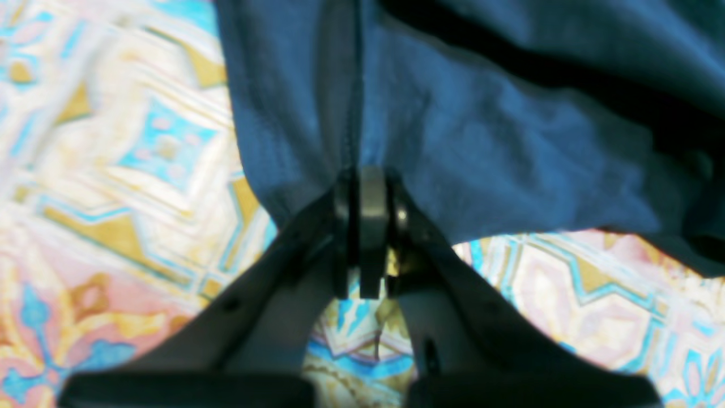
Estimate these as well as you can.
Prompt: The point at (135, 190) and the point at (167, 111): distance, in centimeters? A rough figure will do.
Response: about 3cm

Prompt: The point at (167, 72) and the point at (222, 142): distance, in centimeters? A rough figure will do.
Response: about 4cm

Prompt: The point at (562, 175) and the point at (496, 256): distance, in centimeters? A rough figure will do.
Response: about 4cm

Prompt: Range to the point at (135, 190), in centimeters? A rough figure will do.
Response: about 11cm

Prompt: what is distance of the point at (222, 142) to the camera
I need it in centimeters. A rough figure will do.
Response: about 12cm

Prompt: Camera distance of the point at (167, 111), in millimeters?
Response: about 118mm

